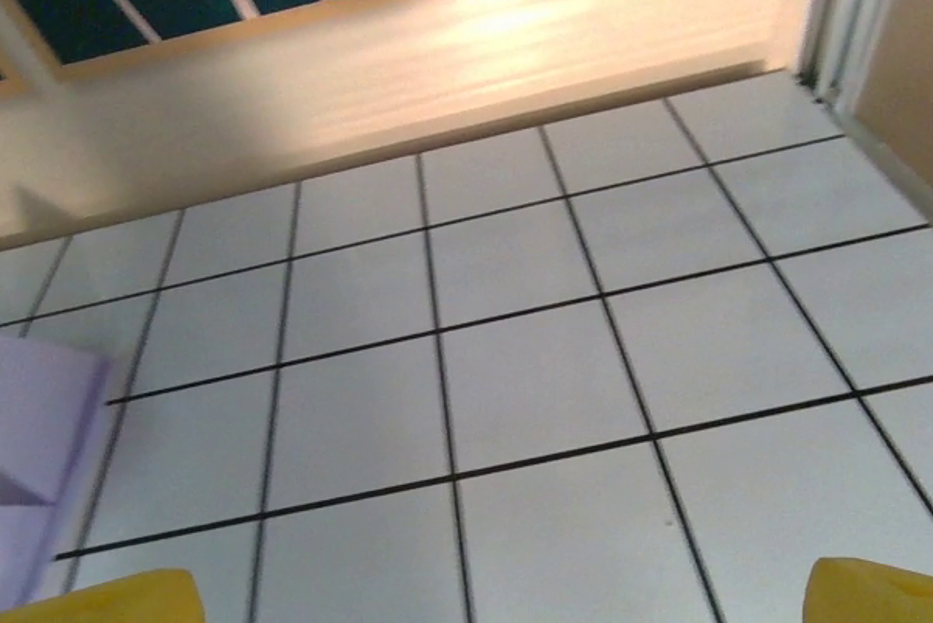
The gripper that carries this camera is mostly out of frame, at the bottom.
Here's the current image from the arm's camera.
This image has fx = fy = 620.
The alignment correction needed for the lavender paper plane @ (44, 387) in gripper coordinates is 27.3 cm to the left and 10.3 cm down.
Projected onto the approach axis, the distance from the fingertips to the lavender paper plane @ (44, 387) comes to 26.1 cm.
